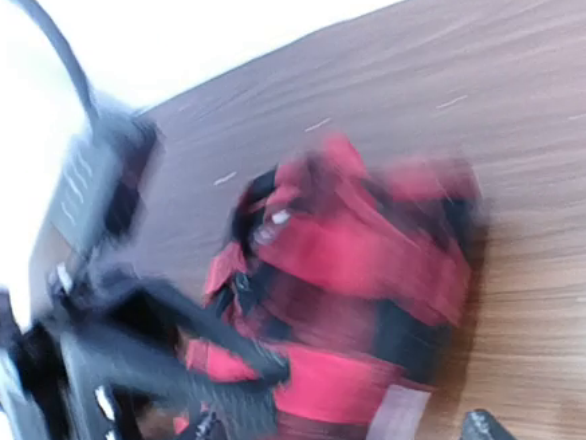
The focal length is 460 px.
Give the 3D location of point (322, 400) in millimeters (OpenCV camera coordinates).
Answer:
(14, 95, 228)

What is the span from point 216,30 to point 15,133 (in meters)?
0.45

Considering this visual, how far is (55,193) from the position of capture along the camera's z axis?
0.16 meters

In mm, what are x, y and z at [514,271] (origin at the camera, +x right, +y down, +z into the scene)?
(136, 33, 258)

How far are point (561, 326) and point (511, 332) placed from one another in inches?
1.23

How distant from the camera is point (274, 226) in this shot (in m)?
0.27

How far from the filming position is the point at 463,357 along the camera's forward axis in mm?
264

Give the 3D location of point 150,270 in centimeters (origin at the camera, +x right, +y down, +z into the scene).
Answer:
(-18.4, 6.6, 57.0)

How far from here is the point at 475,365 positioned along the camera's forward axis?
257mm

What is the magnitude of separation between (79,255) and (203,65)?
0.57 m

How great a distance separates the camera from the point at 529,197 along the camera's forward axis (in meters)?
0.27

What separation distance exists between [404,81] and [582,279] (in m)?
0.23

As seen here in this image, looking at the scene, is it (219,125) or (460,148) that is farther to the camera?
(219,125)

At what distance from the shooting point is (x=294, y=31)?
546mm

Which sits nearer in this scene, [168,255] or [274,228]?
[274,228]

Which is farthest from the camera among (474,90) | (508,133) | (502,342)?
(474,90)

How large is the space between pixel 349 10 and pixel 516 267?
360mm

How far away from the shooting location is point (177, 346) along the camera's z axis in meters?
0.21

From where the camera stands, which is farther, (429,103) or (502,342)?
(429,103)

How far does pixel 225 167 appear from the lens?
0.52m

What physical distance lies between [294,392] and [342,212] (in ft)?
0.34

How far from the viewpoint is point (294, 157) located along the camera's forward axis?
441 millimetres

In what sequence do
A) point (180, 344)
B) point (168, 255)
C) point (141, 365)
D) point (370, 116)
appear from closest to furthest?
point (141, 365) < point (180, 344) < point (370, 116) < point (168, 255)
